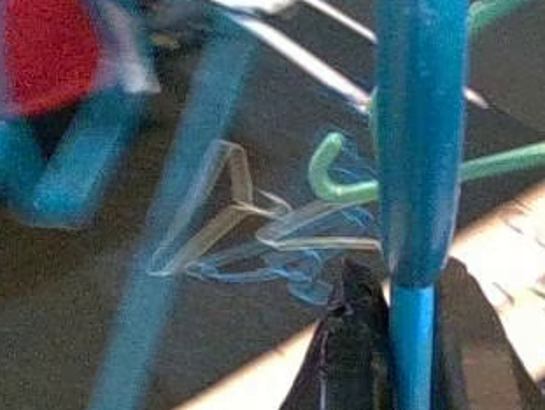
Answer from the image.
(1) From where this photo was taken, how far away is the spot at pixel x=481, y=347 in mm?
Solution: ~75 mm.
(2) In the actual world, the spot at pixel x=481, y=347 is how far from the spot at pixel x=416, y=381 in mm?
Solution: ~8 mm.
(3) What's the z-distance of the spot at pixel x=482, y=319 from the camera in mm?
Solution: ~80 mm.
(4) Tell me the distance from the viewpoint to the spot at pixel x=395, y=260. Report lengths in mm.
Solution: ~74 mm.
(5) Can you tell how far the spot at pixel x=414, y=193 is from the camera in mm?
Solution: ~68 mm.
